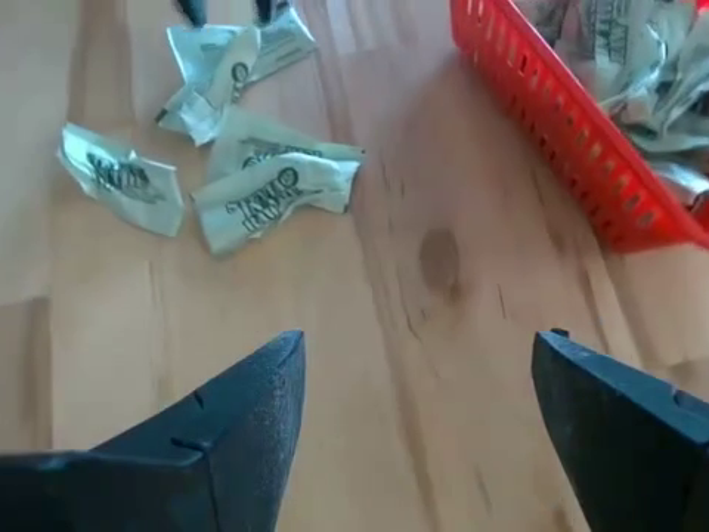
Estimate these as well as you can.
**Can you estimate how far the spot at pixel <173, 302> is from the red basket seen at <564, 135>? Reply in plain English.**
Approximately 0.163m.

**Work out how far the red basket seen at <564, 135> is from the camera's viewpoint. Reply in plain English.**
Maybe 0.173m.

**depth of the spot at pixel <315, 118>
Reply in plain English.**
0.217m.

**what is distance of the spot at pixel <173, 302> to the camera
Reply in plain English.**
I'd estimate 0.194m.

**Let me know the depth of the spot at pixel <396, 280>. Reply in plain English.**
The depth is 0.193m.

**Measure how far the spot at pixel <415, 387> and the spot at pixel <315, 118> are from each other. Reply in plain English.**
It comes to 0.125m.

